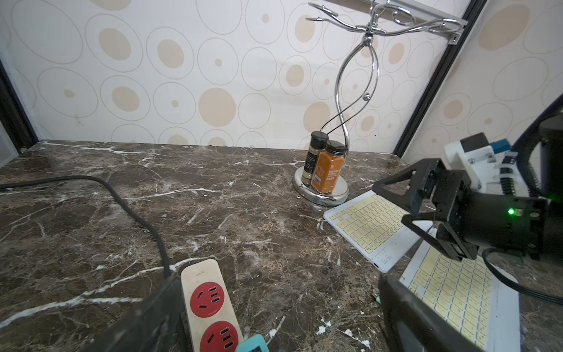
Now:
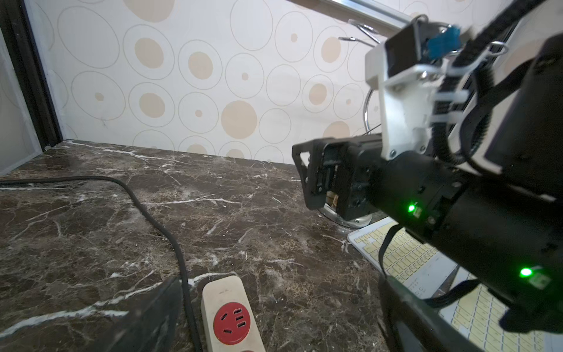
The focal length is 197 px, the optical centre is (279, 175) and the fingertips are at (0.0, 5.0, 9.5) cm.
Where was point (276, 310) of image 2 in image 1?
[252, 285]
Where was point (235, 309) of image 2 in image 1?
[210, 287]
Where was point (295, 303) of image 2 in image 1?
[269, 278]
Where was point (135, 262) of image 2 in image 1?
[118, 254]
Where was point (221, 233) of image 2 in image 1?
[202, 221]
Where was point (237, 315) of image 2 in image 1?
[212, 292]
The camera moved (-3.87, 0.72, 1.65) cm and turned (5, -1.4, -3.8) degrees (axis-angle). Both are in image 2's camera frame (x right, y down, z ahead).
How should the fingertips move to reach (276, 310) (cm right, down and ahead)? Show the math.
In image 1: (252, 285)
Lens distortion: small
Without the rotation = (252, 285) rotated by (-5, 1.4, 3.8) degrees = (247, 306)
Shift in x = 247 - 276 = -29 px
Pixels from centre = 247 - 279 = -32 px
Depth = (focal length * move right - pixels from centre * move ahead) / shift = (197 * (-3.87) - (-32) * 1.65) / (-29) = (-762.39 - (-52.8)) / (-29) = -709.59 / (-29) = 24.5 cm
Right of the camera: about -0.3 cm
Down from the camera: about 15.7 cm
From the fingertips = (right, down, depth) - fingertips = (-0.3, 15.7, 24.5) - (0.0, 5.0, 9.5) = (-0.3, 10.7, 15.0) cm
If I closed now, would that point be between the fingertips? no
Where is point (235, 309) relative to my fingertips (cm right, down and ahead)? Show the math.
In image 1: (210, 287)
Lens distortion: small
Without the rotation = (210, 287) rotated by (-5, 1.4, 3.8) degrees = (204, 305)
Shift in x = 204 - 235 = -31 px
Pixels from centre = 204 - 279 = -75 px
Depth = (focal length * move right - pixels from centre * move ahead) / shift = (197 * (-3.87) - (-75) * 1.65) / (-31) = (-762.39 - (-123.75)) / (-31) = -638.64 / (-31) = 20.6 cm
Right of the camera: about -4.6 cm
Down from the camera: about 13.1 cm
From the fingertips = (right, down, depth) - fingertips = (-4.6, 13.1, 20.6) - (0.0, 5.0, 9.5) = (-4.6, 8.1, 11.1) cm
If I closed now, would that point be between the fingertips? no
